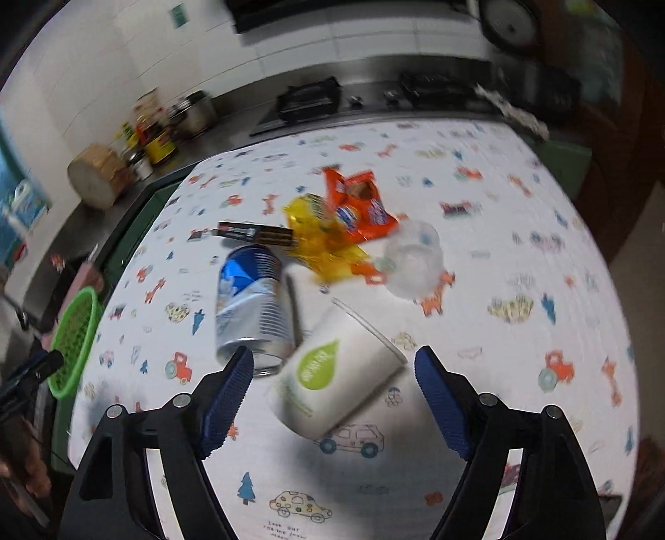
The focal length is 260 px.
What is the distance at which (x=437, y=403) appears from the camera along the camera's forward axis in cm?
8.8

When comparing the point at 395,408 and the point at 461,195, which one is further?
the point at 461,195

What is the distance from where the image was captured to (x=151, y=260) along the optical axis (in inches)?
14.62

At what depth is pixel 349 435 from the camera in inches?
6.77

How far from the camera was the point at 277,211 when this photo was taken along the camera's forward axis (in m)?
0.348

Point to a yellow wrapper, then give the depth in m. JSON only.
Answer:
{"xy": [320, 237], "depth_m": 0.245}

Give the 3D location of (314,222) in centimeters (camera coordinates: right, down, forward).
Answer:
(-1.6, -5.6, 23.3)

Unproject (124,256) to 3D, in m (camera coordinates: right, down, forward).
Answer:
(-0.684, -0.086, 0.635)

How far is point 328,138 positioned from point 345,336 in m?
0.451

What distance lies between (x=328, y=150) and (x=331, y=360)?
15.97 inches

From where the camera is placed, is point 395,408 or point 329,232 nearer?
point 395,408

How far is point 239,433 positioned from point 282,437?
0.138 ft

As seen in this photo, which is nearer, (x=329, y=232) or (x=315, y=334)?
(x=315, y=334)

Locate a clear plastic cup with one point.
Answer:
(412, 258)

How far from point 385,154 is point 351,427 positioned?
0.390m

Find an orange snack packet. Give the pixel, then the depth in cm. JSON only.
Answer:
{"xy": [358, 208], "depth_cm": 26.4}

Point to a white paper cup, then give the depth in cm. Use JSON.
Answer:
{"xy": [333, 378], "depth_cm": 14.2}

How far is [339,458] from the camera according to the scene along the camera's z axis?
162 mm

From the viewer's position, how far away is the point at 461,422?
0.066 m

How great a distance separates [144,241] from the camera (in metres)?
0.424

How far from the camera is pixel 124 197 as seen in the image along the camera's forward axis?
0.735 m

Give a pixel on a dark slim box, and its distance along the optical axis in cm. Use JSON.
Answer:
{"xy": [258, 234], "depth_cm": 23.2}
